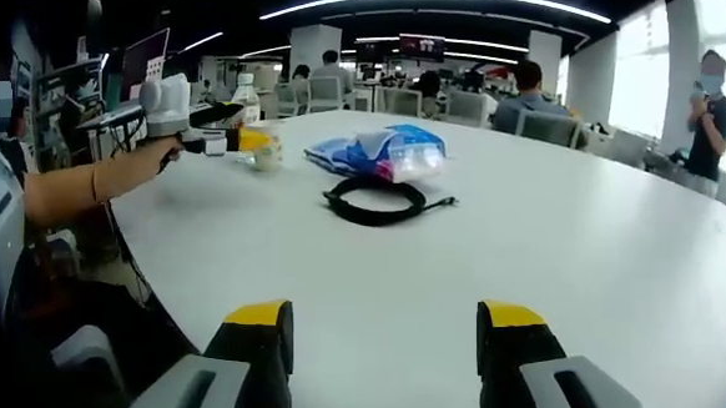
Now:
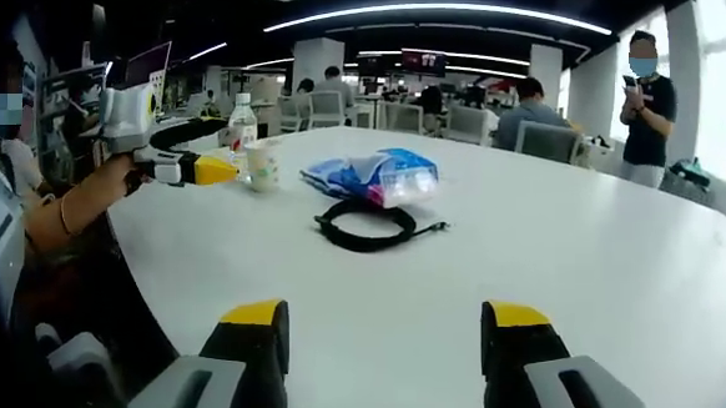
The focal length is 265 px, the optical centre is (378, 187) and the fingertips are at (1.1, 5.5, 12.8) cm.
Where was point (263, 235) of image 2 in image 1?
[269, 212]
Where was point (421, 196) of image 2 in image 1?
[429, 171]
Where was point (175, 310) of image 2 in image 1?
[181, 295]
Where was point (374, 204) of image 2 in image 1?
[383, 179]
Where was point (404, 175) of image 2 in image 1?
[413, 149]
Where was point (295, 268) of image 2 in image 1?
[303, 244]
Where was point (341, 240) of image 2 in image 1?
[350, 214]
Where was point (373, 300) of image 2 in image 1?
[386, 273]
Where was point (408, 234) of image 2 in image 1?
[418, 209]
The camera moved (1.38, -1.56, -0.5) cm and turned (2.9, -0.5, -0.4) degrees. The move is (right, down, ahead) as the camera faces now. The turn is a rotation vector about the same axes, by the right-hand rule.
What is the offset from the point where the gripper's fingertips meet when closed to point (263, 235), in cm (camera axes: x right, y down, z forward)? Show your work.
In image 1: (269, 212)
Lens distortion: too large to triangulate
Estimated depth ~ 31.8 cm
Right of the camera ~ -15.0 cm
Down from the camera ~ 6.3 cm
From the fingertips = (right, down, depth) - fingertips = (-15.0, 6.3, 31.8) - (1.1, 5.5, 12.8) = (-16.1, 0.8, 19.0) cm
Would the fingertips close on that exact spot? no
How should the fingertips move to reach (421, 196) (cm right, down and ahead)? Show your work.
In image 1: (429, 171)
Lens distortion: small
Without the rotation = (429, 171) rotated by (-2.9, 0.5, 0.4) degrees = (431, 185)
Disparity in y = 185 - 196 = -11 px
Pixels from centre = 185 - 187 = -2 px
Depth = (focal length * move down - pixels from centre * move ahead) / disparity = (265 * (-1.56) - (-2) * (-0.5)) / (-11) = (-413.4 - 1) / (-11) = -414.4 / (-11) = 37.7 cm
Right of the camera = (x - centre x) * depth / focal length = (421 - 378) * 37.7 / 265 = 6.1 cm
Down from the camera = (y - centre y) * depth / focal length = (196 - 187) * 37.7 / 265 = 1.3 cm
From the fingertips = (right, down, depth) - fingertips = (6.1, 1.3, 37.7) - (1.1, 5.5, 12.8) = (5.0, -4.2, 24.9) cm
Would the fingertips close on that exact spot? no
